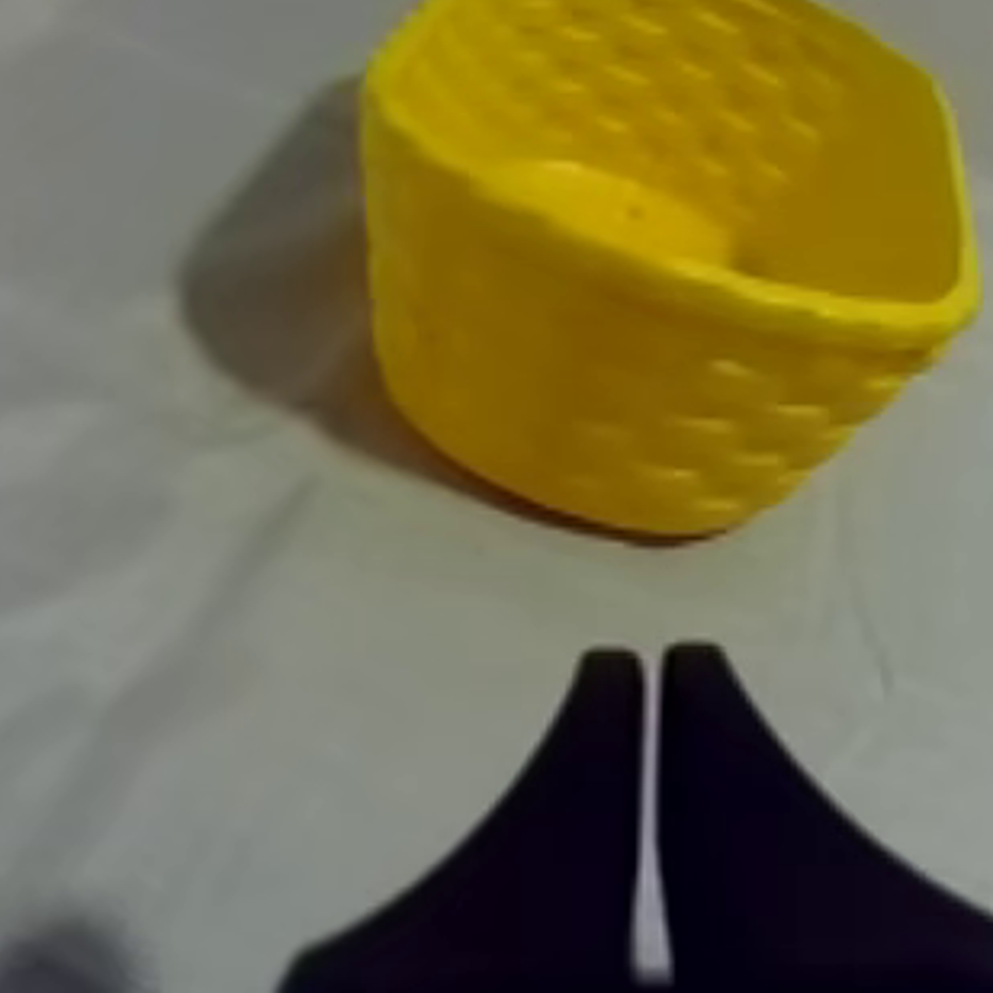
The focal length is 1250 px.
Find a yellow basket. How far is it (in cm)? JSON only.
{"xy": [573, 335], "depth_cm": 33.1}
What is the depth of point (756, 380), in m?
0.337
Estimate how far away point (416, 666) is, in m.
0.343
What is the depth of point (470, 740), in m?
0.329
